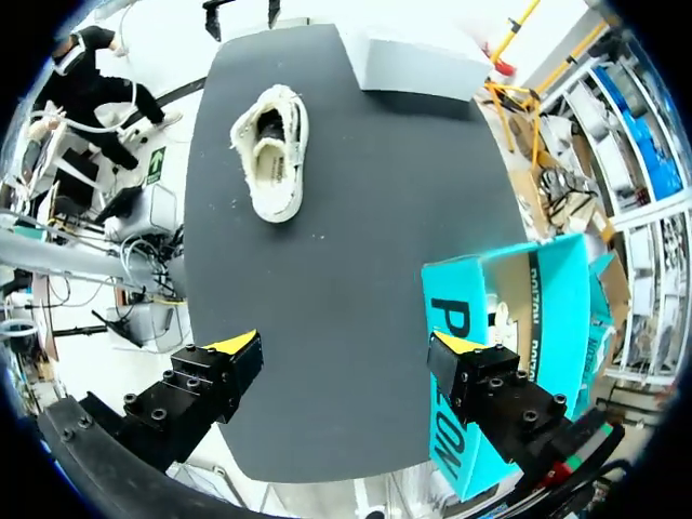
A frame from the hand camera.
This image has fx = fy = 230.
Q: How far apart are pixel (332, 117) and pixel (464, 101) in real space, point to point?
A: approx. 13.8 inches
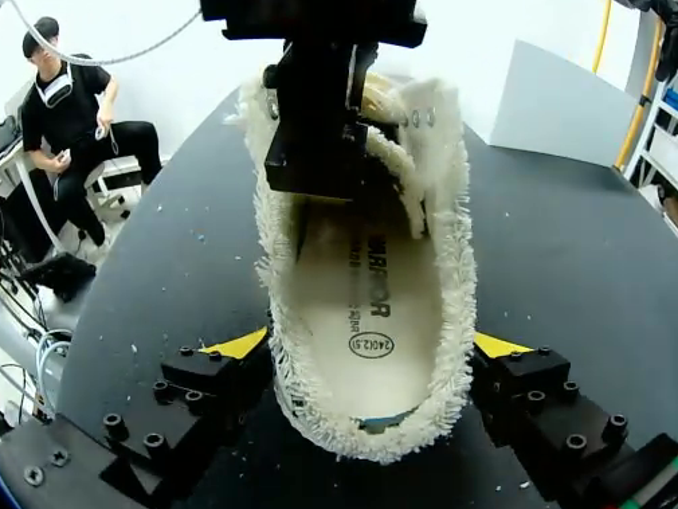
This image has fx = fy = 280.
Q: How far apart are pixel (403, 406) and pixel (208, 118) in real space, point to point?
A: approx. 16.2 inches
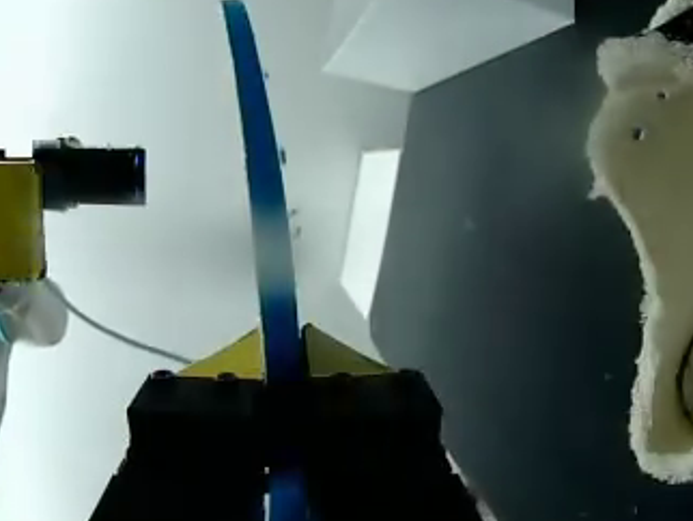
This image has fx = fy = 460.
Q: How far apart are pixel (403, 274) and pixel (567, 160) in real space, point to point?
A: approx. 13.1 inches
